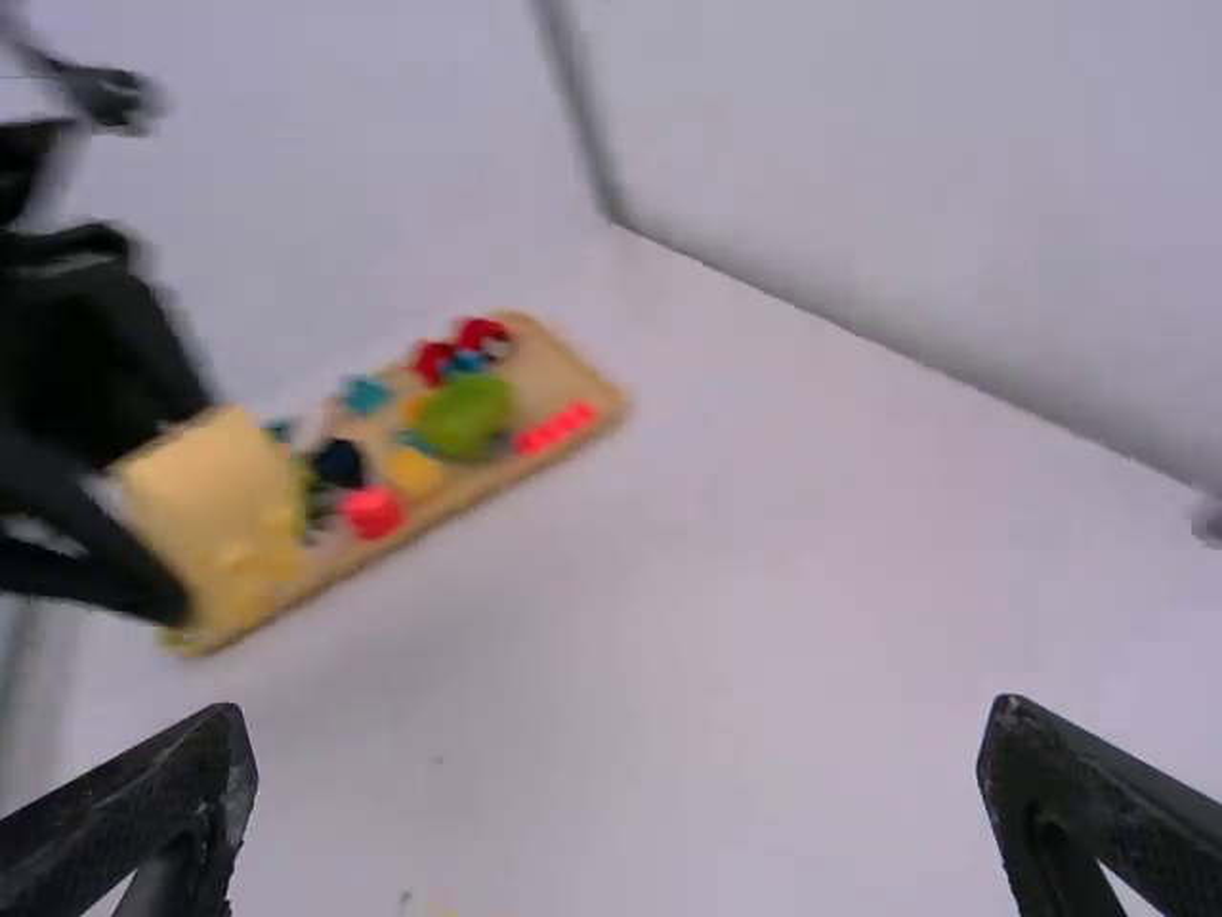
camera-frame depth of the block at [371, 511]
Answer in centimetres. About 53.2 cm from the camera.
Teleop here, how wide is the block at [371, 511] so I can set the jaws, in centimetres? 3.8 cm wide.
